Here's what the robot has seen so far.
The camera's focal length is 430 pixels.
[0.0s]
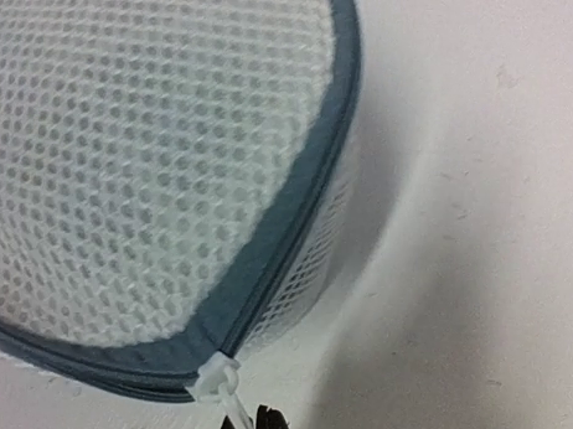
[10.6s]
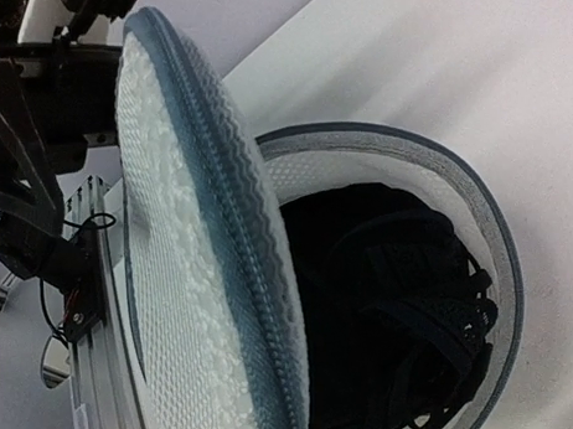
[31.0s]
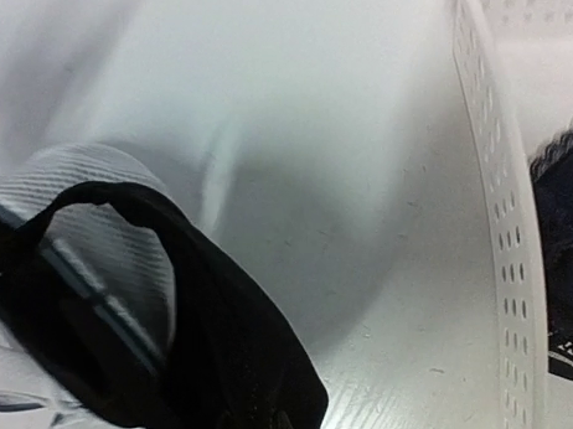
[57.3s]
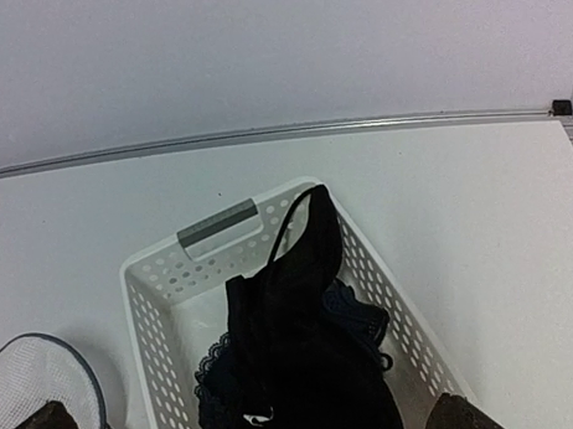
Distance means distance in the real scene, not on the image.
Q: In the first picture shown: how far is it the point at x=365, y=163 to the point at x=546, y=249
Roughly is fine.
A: 4 in
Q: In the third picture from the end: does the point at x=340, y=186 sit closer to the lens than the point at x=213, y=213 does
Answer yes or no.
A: no
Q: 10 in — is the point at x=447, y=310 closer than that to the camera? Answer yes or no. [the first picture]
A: yes
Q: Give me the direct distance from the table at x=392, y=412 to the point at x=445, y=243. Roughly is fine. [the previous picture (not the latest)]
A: 4 in
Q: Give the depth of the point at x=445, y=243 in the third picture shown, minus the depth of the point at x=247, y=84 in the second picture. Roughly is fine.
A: -15 in
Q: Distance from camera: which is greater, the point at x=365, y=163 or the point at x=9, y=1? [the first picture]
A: the point at x=365, y=163
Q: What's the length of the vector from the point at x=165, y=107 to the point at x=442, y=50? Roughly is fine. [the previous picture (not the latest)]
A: 7 in
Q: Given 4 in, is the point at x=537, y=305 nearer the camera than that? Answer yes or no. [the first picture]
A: no
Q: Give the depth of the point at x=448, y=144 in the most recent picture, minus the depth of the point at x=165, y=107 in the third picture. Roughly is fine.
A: 9 in
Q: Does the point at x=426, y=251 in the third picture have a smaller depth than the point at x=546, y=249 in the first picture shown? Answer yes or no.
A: no
